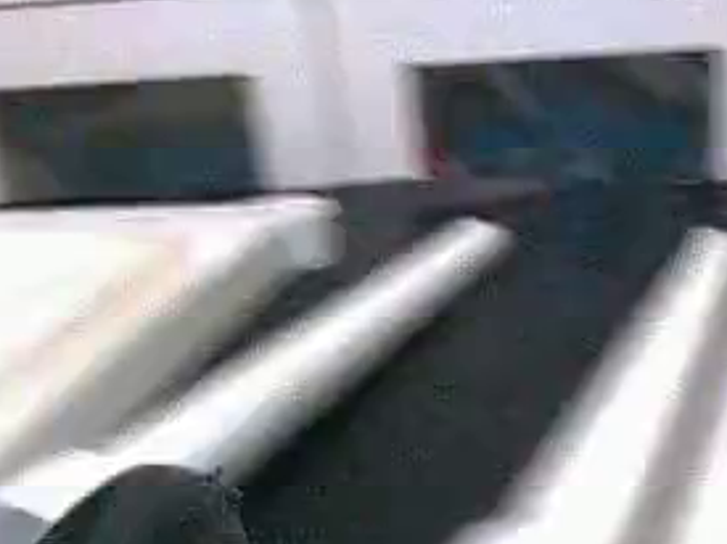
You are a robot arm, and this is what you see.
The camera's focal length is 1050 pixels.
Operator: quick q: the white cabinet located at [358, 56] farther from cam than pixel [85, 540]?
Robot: Yes.
